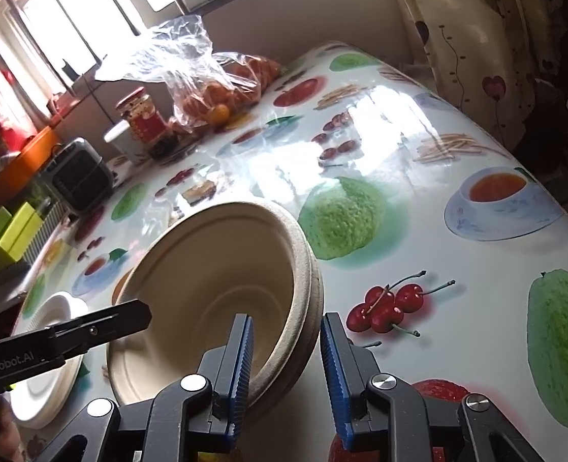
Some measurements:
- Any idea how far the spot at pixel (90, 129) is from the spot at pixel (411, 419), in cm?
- 99.7 cm or so.
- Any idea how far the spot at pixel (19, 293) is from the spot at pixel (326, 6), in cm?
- 96.8 cm or so.
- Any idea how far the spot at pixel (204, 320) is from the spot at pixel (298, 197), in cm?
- 14.5 cm or so.
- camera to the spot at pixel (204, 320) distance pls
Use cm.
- Roughly 18.9 cm from the viewpoint.
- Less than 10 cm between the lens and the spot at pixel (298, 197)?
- no
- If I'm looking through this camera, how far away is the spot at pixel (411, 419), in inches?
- That's 2.4 in.
